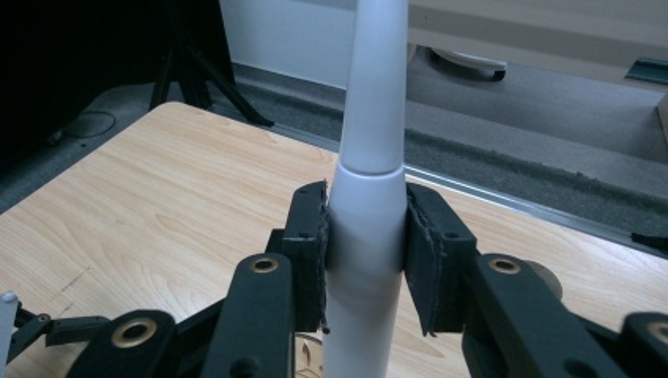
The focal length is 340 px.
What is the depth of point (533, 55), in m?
1.115
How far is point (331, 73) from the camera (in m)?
1.479
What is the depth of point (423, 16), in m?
1.171
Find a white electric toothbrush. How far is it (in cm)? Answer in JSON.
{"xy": [371, 142], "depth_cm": 7.9}
